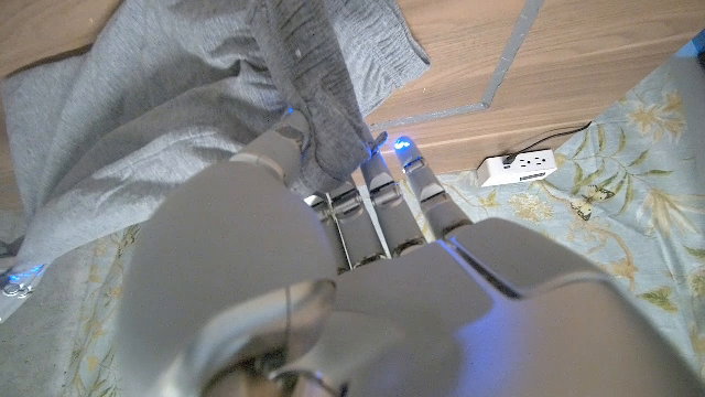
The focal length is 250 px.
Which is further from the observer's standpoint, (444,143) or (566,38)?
(444,143)

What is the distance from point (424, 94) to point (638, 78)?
315mm

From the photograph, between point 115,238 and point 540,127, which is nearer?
point 540,127

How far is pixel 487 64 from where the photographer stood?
0.32 metres

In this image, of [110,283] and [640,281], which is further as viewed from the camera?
[110,283]

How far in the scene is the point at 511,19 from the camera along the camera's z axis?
0.27 metres

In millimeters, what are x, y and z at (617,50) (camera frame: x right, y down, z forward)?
(341, -179, 312)

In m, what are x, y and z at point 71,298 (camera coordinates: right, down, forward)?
(-0.877, 0.274, 0.784)

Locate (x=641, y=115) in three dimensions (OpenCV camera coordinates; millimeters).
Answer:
(655, -182, 550)

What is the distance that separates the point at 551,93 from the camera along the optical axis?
0.38 metres

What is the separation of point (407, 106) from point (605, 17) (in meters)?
0.23

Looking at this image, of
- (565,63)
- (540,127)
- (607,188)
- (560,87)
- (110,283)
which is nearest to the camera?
(565,63)

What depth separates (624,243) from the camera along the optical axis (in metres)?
0.53

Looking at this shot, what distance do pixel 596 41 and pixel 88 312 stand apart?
1.29 metres

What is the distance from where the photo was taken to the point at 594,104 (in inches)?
16.24

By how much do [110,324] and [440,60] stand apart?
104.8cm

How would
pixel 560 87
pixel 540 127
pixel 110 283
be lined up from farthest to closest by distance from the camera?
pixel 110 283, pixel 540 127, pixel 560 87

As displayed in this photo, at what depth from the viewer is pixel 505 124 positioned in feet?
1.48

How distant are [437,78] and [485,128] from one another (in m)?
0.18

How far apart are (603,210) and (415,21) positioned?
618 mm

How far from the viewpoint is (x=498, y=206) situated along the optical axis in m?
0.62

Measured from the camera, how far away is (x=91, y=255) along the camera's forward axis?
0.81 metres

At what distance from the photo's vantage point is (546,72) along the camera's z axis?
339 millimetres
